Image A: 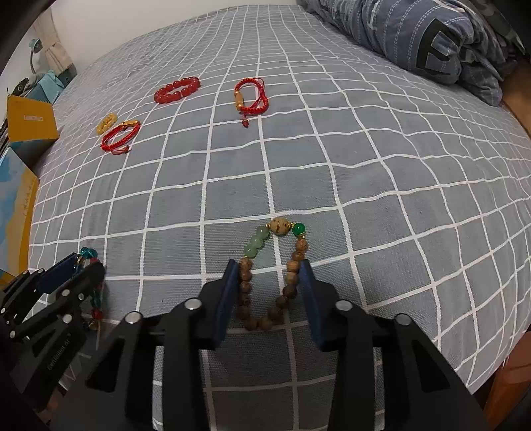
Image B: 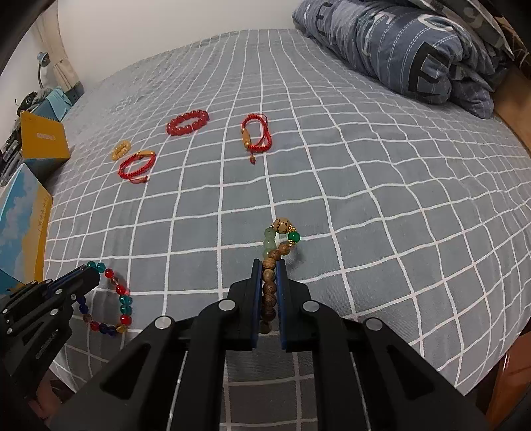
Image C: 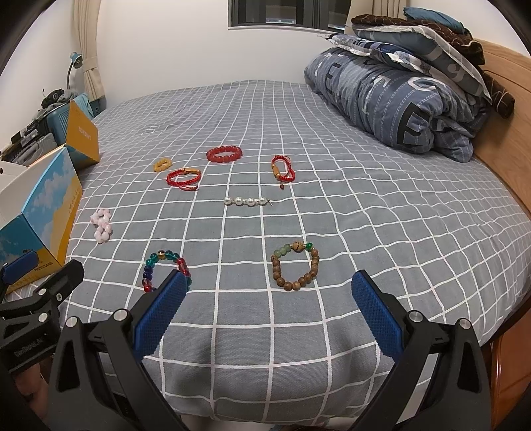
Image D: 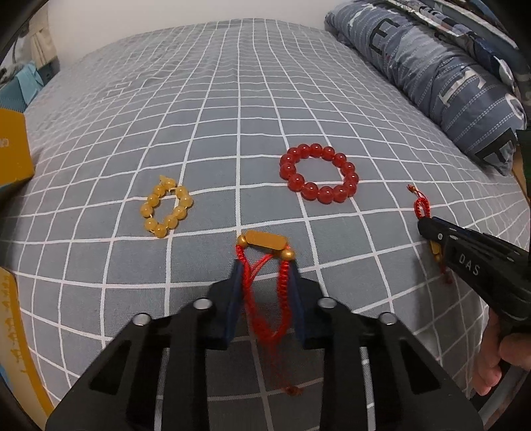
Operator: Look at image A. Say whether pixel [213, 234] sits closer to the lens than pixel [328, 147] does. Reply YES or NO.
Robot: YES.
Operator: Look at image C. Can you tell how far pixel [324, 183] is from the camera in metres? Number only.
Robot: 0.323
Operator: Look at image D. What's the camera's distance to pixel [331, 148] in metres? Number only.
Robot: 0.190
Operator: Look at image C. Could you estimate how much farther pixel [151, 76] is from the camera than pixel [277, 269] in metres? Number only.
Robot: 0.710
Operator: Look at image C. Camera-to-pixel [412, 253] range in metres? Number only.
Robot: 0.210
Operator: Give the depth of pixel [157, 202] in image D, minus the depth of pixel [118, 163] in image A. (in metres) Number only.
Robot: -0.027
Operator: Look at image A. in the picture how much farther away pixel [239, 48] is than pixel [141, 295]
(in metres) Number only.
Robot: 0.247
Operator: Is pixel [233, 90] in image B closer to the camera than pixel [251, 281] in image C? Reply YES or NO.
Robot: NO.
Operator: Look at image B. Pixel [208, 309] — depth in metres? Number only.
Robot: 0.074
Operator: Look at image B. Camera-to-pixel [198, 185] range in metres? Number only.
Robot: 0.209
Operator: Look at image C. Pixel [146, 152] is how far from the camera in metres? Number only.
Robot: 0.445
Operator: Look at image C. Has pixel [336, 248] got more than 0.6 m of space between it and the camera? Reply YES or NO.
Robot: NO.
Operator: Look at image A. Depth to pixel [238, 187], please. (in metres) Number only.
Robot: 0.148
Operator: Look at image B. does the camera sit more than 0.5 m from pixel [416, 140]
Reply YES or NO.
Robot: NO.
